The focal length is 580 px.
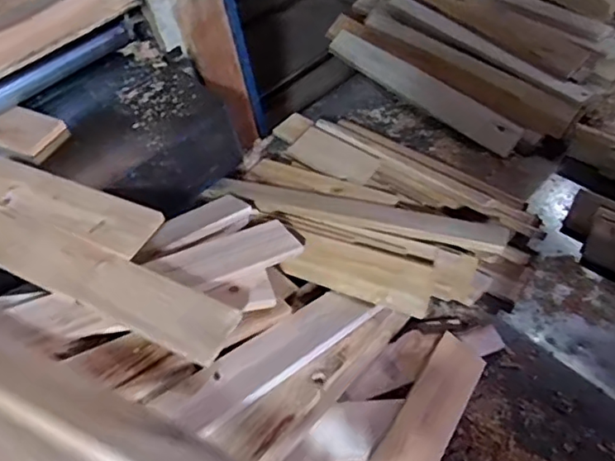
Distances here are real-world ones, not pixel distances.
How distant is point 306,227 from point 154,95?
12.25 inches

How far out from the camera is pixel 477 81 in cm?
110.4

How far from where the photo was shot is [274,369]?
25.70 inches

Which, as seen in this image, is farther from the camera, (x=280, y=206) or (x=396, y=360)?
(x=280, y=206)

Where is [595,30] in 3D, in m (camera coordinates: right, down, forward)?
(0.542, -0.377, 1.038)

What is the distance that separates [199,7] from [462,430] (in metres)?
0.74

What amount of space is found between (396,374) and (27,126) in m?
0.63

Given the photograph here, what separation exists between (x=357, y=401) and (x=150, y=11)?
64.3 centimetres

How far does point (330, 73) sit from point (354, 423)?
1.54 m

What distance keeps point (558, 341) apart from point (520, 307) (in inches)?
2.67

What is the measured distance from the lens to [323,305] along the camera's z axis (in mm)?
780

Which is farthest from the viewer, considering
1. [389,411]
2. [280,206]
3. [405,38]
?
[405,38]

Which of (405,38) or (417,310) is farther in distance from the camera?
(405,38)

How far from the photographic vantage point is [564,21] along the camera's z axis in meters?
1.09

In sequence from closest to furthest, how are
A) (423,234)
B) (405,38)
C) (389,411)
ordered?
(389,411), (423,234), (405,38)

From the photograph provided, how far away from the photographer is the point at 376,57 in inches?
47.92

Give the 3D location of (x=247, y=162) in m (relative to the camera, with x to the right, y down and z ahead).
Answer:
(-0.116, -0.135, 1.116)

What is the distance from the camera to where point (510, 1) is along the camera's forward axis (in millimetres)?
1161

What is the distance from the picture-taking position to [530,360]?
809 millimetres

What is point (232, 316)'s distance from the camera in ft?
2.11

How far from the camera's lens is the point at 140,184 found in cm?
80.3

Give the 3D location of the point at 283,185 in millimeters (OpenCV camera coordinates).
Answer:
(-38, -75, 939)

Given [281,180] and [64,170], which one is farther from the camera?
[281,180]
